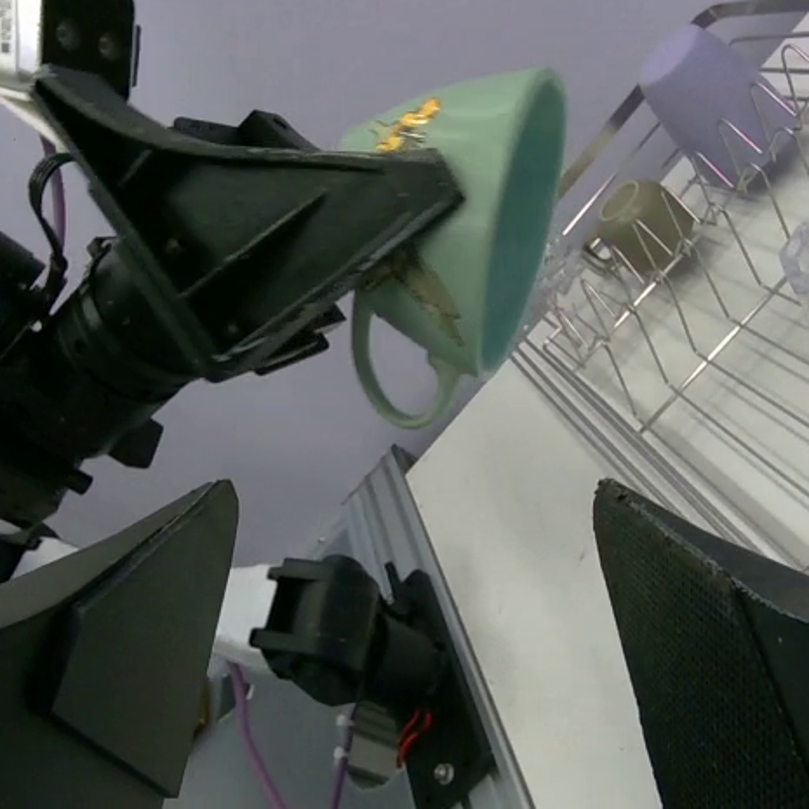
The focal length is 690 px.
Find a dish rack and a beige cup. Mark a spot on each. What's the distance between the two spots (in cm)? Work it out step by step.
Dish rack: at (691, 369), depth ≈ 49.5 cm
Beige cup: at (644, 225), depth ≈ 52.8 cm
Gap across the image ≈ 11.6 cm
Depth gap = 52.8 − 49.5 = 3.3 cm
Distance = √(gap across the image² + depth gap²) = √(11.6² + 3.3²) = 12.1 cm
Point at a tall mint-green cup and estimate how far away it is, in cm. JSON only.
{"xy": [456, 291], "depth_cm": 18.2}
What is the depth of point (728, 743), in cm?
8.5
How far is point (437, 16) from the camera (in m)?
0.582
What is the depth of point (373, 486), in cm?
76.1
